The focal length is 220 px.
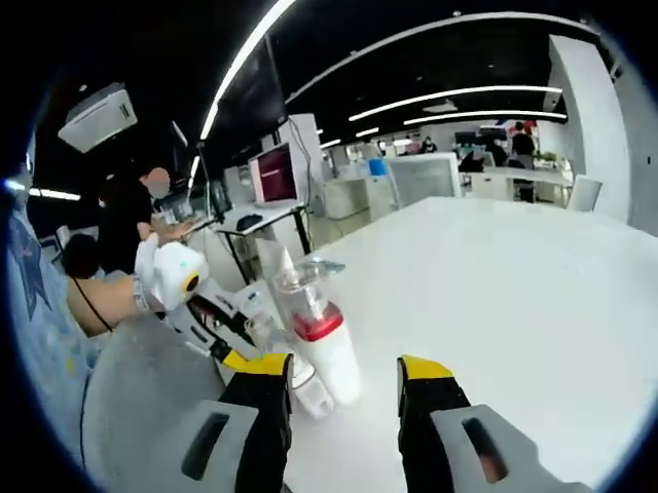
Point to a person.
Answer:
(124,221)

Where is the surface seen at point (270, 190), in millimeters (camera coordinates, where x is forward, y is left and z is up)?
(844, 297, 277)

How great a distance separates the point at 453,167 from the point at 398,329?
107.4 cm

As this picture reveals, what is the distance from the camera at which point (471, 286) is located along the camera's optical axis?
34.4 centimetres

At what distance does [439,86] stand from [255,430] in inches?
207.03

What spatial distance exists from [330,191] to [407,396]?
12.140 feet

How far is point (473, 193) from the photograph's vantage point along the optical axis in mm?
1942

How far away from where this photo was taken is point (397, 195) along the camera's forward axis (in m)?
1.331

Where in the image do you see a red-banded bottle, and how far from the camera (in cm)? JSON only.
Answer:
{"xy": [313, 324], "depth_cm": 15.6}

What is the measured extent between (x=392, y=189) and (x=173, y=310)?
1344mm

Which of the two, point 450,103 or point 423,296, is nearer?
point 423,296

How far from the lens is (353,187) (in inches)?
142.59

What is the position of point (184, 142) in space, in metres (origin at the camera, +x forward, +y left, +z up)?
(1.095, 1.136, 0.828)

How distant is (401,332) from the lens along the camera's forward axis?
29.3 centimetres

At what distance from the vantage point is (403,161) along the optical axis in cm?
112.5

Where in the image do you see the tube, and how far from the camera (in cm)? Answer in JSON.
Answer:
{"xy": [272, 262], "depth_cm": 18.3}

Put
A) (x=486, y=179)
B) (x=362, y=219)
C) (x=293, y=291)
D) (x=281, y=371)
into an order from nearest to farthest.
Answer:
(x=281, y=371), (x=293, y=291), (x=486, y=179), (x=362, y=219)

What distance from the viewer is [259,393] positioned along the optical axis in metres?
0.067

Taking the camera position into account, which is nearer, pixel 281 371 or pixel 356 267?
pixel 281 371

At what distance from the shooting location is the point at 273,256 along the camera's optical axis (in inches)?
7.01
